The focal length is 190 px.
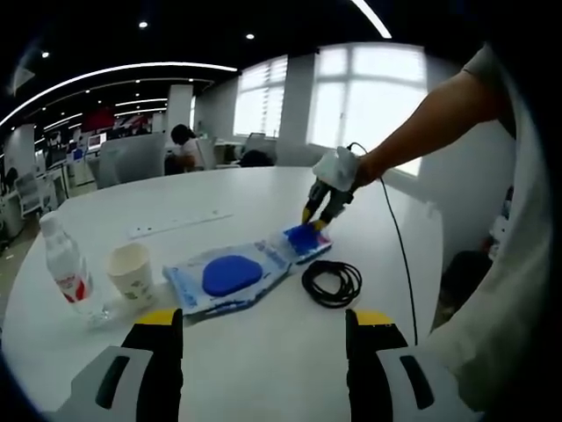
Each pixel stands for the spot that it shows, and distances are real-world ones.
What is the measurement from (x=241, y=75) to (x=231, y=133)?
64.69 inches

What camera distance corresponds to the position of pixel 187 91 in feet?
13.82

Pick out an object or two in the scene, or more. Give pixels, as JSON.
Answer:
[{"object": "short light-coloured sleeve", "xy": [486, 67]}]

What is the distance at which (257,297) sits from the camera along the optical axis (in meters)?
0.28

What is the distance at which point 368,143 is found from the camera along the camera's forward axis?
201.7 cm

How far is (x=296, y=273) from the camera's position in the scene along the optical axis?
1.112 feet

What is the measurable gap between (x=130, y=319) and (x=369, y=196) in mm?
1026

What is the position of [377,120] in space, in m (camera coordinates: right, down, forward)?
(1.278, -1.253, 1.825)

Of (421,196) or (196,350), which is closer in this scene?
(196,350)

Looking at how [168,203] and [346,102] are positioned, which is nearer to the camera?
[168,203]

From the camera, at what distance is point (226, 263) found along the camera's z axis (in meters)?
0.32

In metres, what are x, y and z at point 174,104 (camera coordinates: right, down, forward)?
(-2.996, -3.482, 4.144)

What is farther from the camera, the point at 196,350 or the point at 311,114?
the point at 311,114

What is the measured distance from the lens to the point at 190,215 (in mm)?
500

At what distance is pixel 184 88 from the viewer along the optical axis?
13.456 ft

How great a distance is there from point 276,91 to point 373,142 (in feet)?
7.12

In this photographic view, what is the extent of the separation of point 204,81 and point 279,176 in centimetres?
552.0

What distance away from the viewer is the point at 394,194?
1018 mm
